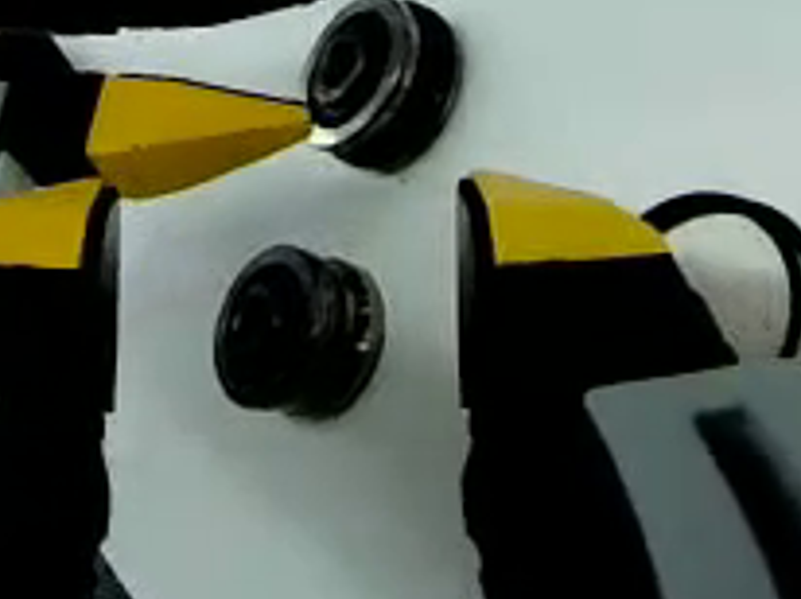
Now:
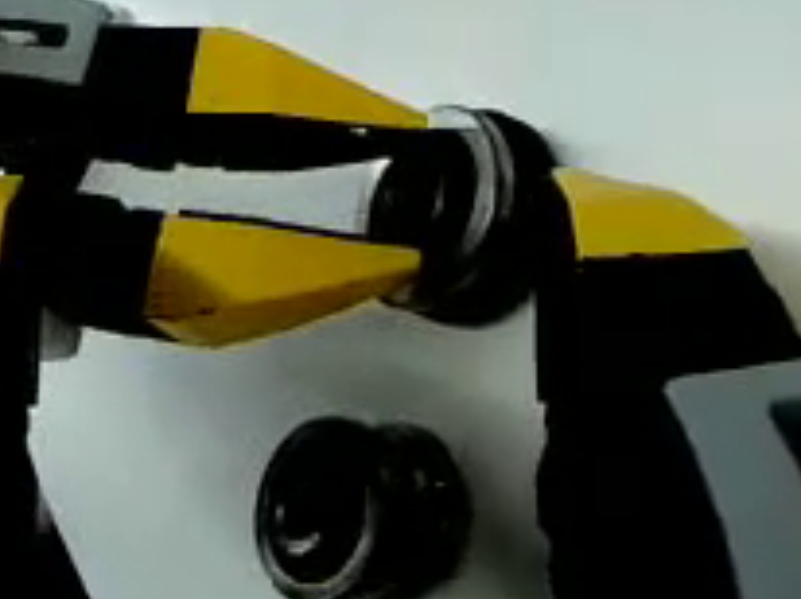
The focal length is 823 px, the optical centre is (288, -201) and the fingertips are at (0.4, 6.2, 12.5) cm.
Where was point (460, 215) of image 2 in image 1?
[374, 77]
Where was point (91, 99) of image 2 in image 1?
out of view
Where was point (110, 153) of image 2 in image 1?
[66, 27]
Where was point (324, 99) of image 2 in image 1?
out of view
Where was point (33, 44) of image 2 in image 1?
out of view
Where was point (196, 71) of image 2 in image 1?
out of view
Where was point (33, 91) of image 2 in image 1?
out of view
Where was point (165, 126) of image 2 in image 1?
out of view
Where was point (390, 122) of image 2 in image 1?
out of view
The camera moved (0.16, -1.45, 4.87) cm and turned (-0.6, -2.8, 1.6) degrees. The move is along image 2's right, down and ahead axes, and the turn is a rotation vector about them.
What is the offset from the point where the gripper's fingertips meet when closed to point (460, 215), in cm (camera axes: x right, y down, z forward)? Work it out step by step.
Match in image 1: (374, 77)
Lens distortion: too large to triangulate
Depth ≈ 13.1 cm
Right of the camera ≈ 3.1 cm
Down from the camera ≈ 7.4 cm
From the fingertips = (right, down, depth) - fingertips = (3.1, 7.4, 13.1) - (0.4, 6.2, 12.5) = (2.7, 1.2, 0.6) cm
Is that point where the fingertips would close? maybe
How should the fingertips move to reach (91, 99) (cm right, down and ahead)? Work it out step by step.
Match in image 1: out of view, so can't triangulate
Depth ≈ 15.5 cm
Right of the camera ≈ -4.0 cm
Down from the camera ≈ 6.0 cm
From the fingertips = (right, down, depth) - fingertips = (-4.0, 6.0, 15.5) - (0.4, 6.2, 12.5) = (-4.4, -0.2, 3.0) cm
Is that point where the fingertips would close? no
